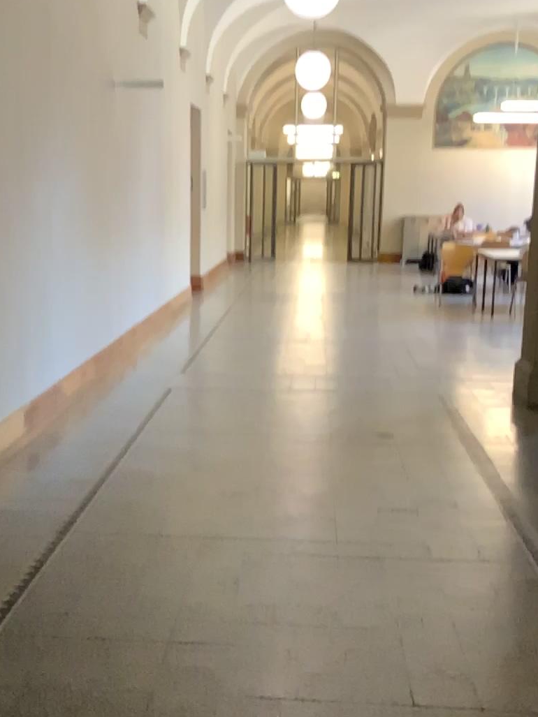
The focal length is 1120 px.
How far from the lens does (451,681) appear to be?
3.57 metres

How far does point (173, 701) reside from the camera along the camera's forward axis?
11.0ft

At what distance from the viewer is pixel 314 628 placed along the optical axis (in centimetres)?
398

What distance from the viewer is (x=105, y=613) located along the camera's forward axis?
4.06 m

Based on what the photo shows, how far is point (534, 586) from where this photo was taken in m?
4.45

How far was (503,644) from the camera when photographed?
3.88 m
